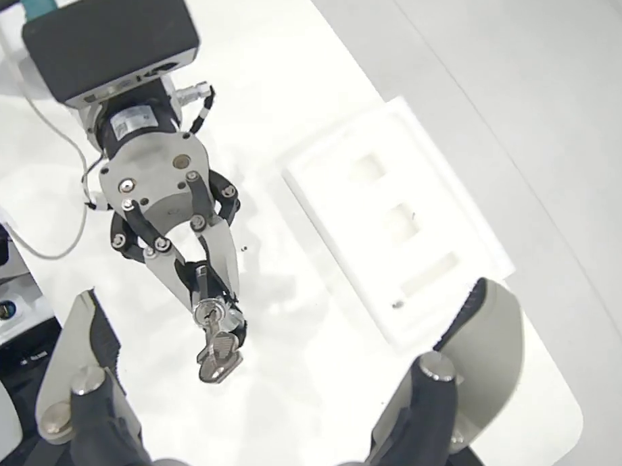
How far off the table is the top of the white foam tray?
about 0.036 m
